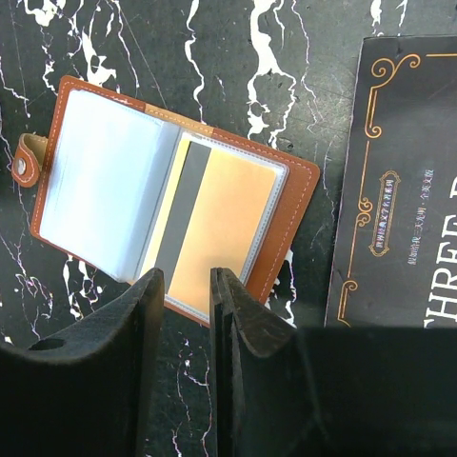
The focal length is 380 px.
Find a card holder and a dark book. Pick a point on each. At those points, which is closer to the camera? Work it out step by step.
Card holder: at (113, 157), depth ≈ 20.5 cm
Dark book: at (422, 259), depth ≈ 16.8 cm
Depths: 16.8 < 20.5
Closer to the camera: dark book
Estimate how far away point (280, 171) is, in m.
0.180
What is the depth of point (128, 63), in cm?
20.7
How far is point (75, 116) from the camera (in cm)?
21.2
